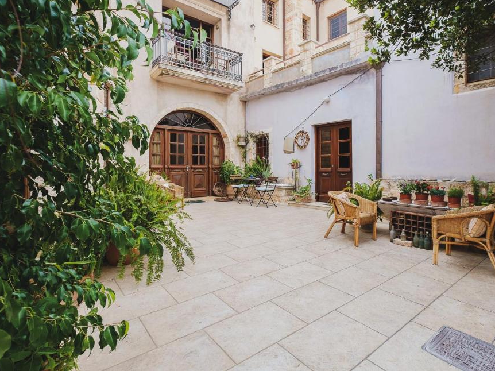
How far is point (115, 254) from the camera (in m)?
2.84
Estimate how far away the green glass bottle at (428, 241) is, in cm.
347.7
